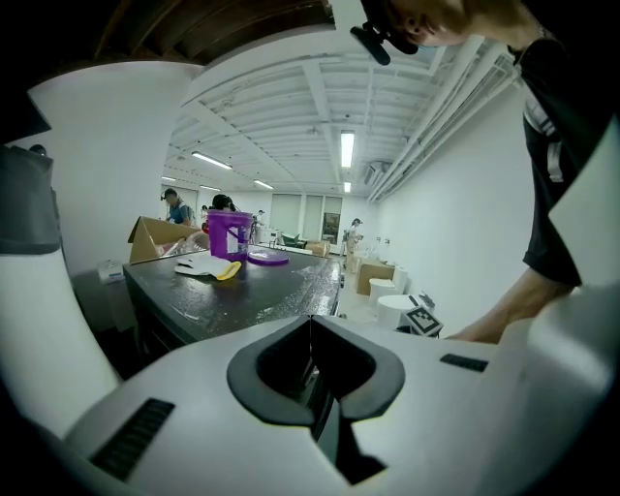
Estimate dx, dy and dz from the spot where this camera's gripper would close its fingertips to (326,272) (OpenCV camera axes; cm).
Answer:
(5.0, 3.2, 35.9)

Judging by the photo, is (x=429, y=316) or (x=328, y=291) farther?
(x=328, y=291)

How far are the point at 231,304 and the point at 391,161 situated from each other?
147.10 inches

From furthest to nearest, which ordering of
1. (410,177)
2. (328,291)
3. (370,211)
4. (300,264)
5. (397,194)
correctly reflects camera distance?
1. (370,211)
2. (397,194)
3. (410,177)
4. (300,264)
5. (328,291)

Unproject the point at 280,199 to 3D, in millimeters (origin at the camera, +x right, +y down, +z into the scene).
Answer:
(-893, -1493, 4430)

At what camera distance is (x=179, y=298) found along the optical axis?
20.2cm

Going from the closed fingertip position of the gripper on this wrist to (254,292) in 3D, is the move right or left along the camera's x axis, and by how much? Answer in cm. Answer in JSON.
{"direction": "left", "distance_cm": 12.1}

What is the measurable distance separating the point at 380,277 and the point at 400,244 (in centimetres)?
87.1

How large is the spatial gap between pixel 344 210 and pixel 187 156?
15.379ft

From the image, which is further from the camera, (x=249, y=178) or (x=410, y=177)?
(x=249, y=178)

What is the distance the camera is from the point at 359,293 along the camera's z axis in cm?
287.1

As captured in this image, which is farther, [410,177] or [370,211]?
[370,211]

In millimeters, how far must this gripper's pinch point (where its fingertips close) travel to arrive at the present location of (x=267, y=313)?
145

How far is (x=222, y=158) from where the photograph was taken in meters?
3.243

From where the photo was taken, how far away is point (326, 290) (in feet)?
1.102

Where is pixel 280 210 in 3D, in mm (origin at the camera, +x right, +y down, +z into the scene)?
(-891, -1125, 4467)

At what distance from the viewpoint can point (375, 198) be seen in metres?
3.958

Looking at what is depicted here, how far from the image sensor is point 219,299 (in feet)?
0.762

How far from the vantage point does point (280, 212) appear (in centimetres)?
447.6

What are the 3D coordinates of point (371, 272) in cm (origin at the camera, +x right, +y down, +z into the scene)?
(123.4, 51.7, 273.9)

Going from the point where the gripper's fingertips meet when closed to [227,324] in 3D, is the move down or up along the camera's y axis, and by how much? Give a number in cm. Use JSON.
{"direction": "down", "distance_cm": 5.6}

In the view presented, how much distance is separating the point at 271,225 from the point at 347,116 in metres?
3.576

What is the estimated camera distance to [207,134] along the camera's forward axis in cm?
205.7

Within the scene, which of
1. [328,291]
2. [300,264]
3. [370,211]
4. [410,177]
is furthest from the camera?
[370,211]

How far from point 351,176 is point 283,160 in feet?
6.123

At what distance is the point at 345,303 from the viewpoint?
2.479m

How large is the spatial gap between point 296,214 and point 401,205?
288.0 centimetres
